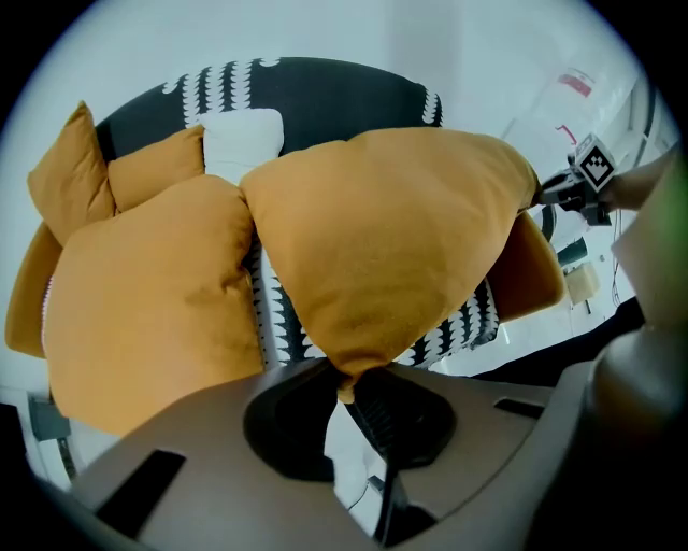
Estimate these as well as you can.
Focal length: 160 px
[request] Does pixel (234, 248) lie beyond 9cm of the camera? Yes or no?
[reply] Yes.
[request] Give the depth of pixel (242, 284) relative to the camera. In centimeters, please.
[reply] 16.3cm.
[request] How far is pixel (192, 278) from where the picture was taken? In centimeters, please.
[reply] 12.1cm.
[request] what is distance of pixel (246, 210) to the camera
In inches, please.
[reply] 7.1in.
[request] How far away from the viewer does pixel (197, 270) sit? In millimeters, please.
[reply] 125mm.
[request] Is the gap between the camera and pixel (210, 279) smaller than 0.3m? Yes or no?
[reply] Yes.
